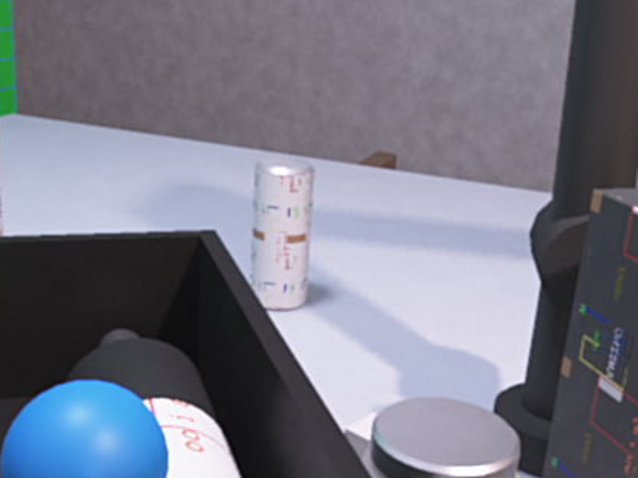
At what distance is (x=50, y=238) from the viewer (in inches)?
23.88

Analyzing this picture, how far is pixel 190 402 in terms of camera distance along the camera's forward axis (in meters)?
0.474

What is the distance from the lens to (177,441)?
426 mm

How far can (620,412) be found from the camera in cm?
45.6

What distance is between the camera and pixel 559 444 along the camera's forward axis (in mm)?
508

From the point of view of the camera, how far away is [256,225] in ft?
2.635

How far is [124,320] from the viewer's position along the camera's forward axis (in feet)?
2.086

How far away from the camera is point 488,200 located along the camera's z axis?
124.6 cm

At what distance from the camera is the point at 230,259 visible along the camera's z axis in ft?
1.933

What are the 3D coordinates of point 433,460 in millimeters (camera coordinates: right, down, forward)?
(45, 88, 352)

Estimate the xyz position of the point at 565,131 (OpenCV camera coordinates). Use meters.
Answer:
(0.147, -0.064, 0.541)
